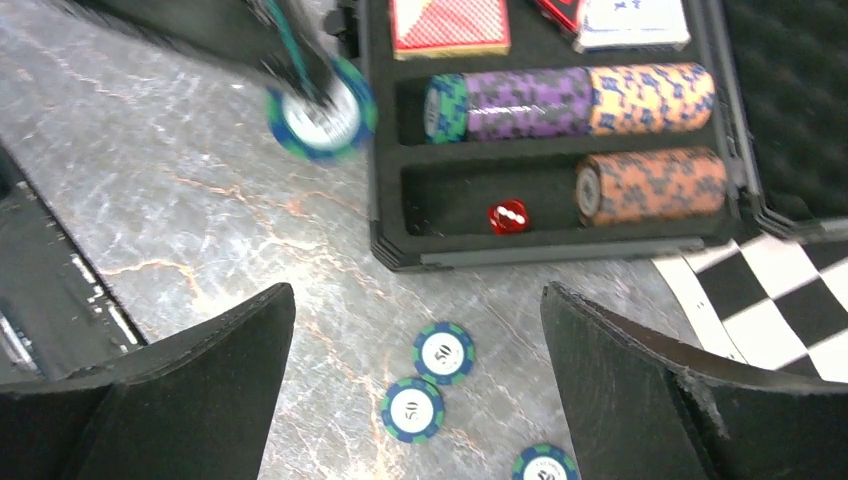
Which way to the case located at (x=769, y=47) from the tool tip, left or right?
right

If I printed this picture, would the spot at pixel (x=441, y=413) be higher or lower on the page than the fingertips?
lower

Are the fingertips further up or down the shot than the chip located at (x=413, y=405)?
up

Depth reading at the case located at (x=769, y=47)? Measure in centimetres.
25.3

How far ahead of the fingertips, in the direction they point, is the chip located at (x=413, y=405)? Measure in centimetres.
1.2

